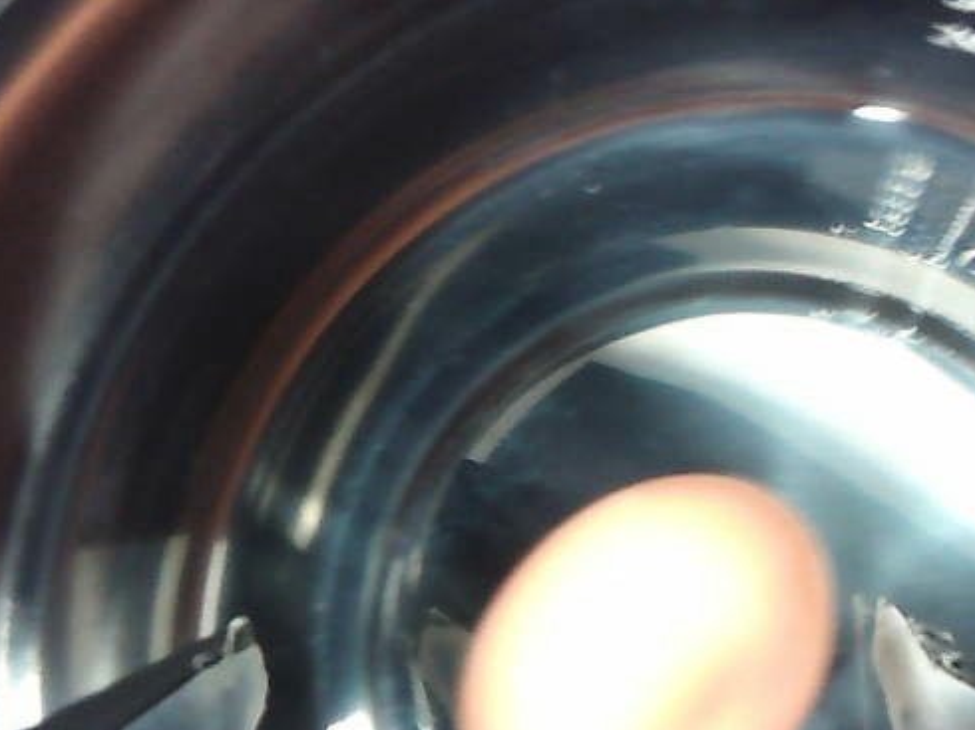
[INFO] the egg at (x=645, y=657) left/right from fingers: Right: 0.008 m.
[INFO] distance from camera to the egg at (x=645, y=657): 0.106 m.
